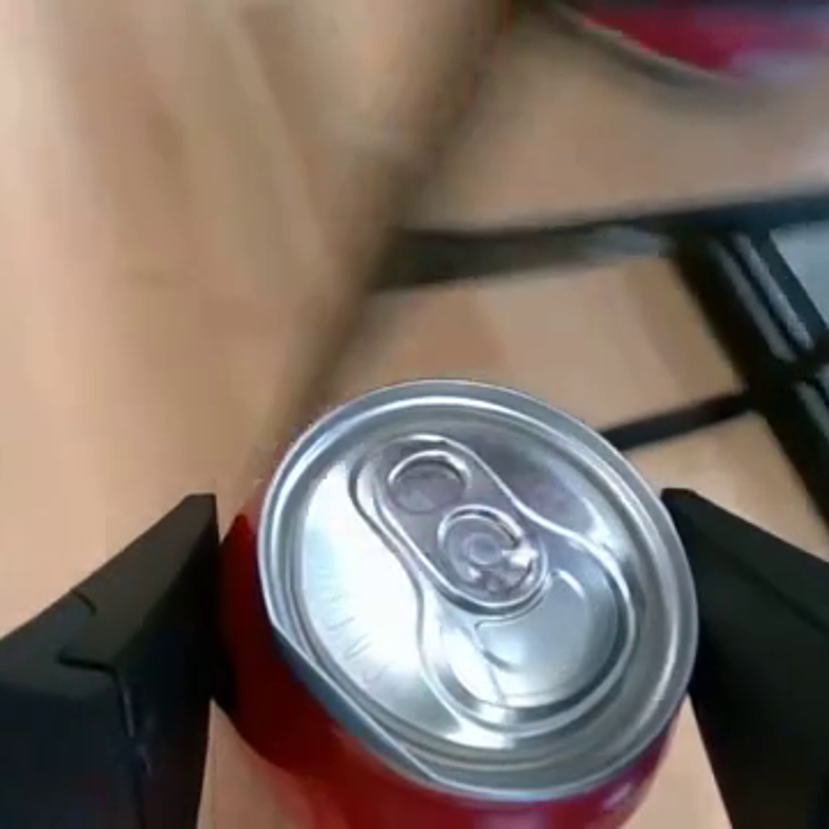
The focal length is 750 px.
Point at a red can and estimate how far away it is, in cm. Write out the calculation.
Pixel: (461, 604)
Edge pixels: (224, 605), (696, 605)
Apparent span = 696 - 224 = 472 px
Actual span ≈ 5.4 cm
Distance = focal length * actual span / apparent span = 750 * 5.4 / 472 = 8.6 cm
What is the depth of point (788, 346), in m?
0.279
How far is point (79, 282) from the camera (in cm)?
23.2
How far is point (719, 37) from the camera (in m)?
0.102
